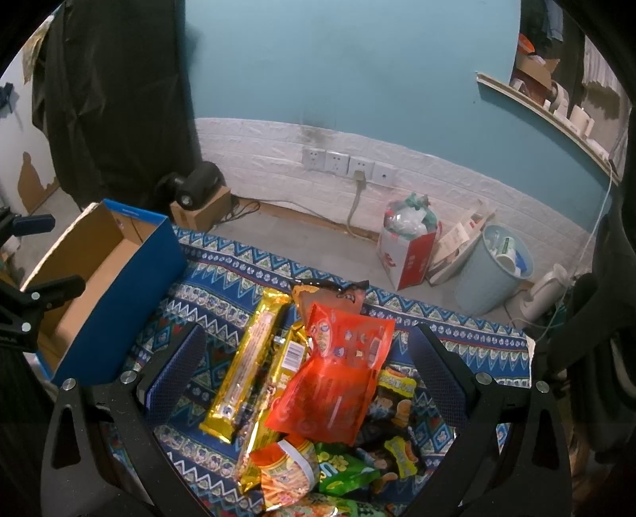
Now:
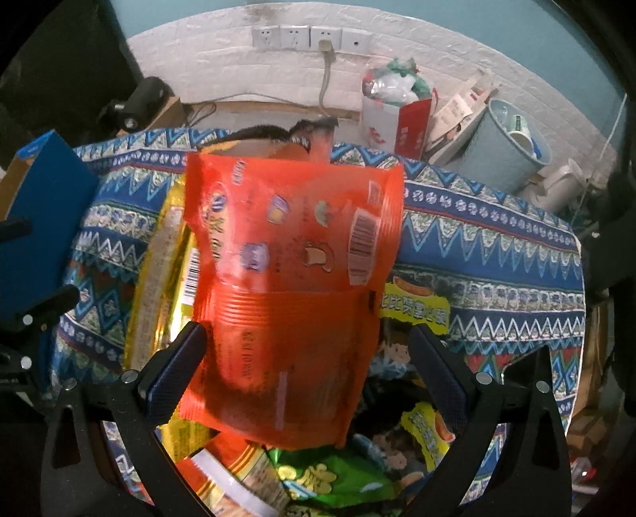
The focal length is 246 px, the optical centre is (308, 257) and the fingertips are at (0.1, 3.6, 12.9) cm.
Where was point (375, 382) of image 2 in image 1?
[370, 422]
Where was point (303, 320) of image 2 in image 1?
[348, 376]
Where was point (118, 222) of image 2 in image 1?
[214, 306]
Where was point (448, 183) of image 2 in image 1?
[427, 314]
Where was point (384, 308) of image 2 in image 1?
[379, 381]
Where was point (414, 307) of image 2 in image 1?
[395, 382]
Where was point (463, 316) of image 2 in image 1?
[427, 393]
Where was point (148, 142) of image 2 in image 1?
[237, 253]
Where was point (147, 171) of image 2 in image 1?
[237, 276]
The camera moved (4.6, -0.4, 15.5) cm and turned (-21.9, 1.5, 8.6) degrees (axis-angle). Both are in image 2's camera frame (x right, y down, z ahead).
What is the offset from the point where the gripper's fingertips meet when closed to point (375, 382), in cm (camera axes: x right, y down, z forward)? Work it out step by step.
In image 1: (370, 422)
Lens distortion: too large to triangulate
Estimated depth ≈ 17.0 cm
Right of the camera ≈ 5.2 cm
Down from the camera ≈ 9.9 cm
Offset = (right, down, depth) - fingertips = (5.2, 9.9, 17.0) - (0.1, 3.6, 12.9) = (5.1, 6.3, 4.1) cm
Between the fingers? no
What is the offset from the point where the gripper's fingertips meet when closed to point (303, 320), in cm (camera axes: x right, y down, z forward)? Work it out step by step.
In image 1: (348, 376)
Lens distortion: too large to triangulate
Estimated depth ≈ 9.1 cm
Right of the camera = (x - centre x) · depth / focal length = (303 - 308) · 9.1 / 246 = -0.2 cm
Down from the camera = (y - centre y) · depth / focal length = (320 - 257) · 9.1 / 246 = 2.3 cm
Offset = (right, down, depth) - fingertips = (-0.2, 2.3, 9.1) - (0.1, 3.6, 12.9) = (-0.3, -1.3, -3.8) cm
Between the fingers? no
